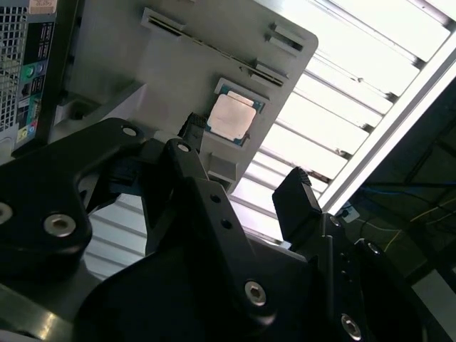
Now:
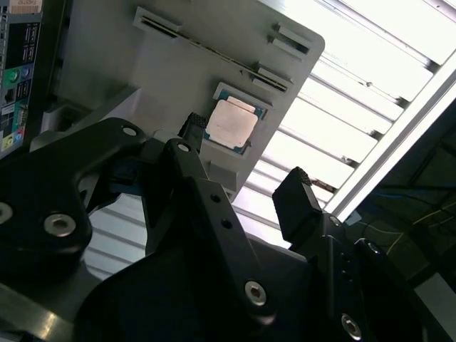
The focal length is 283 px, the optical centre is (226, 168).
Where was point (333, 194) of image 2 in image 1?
[328, 185]
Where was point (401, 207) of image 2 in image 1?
[399, 205]
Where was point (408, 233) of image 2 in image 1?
[406, 230]
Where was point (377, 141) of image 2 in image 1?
[369, 134]
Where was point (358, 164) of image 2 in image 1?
[351, 156]
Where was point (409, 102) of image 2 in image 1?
[398, 97]
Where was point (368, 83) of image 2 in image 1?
[359, 79]
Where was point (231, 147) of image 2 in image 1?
[231, 139]
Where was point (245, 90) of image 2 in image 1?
[244, 85]
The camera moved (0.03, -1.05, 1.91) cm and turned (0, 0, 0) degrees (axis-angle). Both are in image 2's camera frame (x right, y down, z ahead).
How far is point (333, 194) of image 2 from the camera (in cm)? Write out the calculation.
Match in image 1: (328, 185)
Lens distortion: small
Corrected for the turn = (328, 185) rotated by (0, 0, 0) degrees = (328, 185)
Disparity in y = 185 - 194 = -9 px, too small to triangulate
Depth by eye ≈ 34.5 cm
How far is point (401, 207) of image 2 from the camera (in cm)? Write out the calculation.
Match in image 1: (399, 205)
Lens distortion: small
Corrected for the turn = (399, 205) rotated by (0, 0, 0) degrees = (399, 205)
Disparity in x = 399 - 401 = -2 px, too small to triangulate
Depth by eye ≈ 130.8 cm
